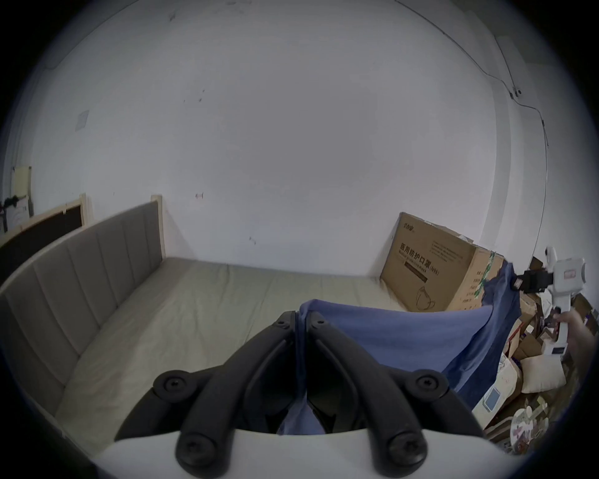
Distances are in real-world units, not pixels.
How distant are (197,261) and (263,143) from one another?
2.599 feet

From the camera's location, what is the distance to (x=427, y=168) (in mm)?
981

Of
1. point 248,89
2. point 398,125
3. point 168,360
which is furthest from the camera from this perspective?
point 398,125

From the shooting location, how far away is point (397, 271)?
3.470ft

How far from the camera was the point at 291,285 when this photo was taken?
954 mm

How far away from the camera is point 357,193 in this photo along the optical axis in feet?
3.27

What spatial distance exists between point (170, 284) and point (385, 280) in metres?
1.35

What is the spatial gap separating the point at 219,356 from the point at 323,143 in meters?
1.07

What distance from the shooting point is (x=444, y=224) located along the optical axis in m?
1.16

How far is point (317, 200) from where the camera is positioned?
979mm

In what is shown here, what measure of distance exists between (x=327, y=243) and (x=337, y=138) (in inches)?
24.57

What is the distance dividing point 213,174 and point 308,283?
808mm

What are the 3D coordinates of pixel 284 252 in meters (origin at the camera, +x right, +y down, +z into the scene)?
(-0.095, 0.072, 1.062)

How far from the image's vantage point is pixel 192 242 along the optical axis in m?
0.96

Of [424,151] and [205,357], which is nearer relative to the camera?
[205,357]

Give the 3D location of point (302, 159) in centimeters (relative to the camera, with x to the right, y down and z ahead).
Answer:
(1.2, -43.2, 88.7)

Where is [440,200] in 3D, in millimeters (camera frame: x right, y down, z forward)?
(1091, -308, 1081)

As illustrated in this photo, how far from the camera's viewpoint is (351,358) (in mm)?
60

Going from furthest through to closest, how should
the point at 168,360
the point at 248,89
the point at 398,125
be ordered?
1. the point at 398,125
2. the point at 248,89
3. the point at 168,360

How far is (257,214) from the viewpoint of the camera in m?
0.96

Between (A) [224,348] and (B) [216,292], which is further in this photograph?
(B) [216,292]

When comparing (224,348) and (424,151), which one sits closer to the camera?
(224,348)

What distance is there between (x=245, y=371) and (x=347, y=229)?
3.507 feet
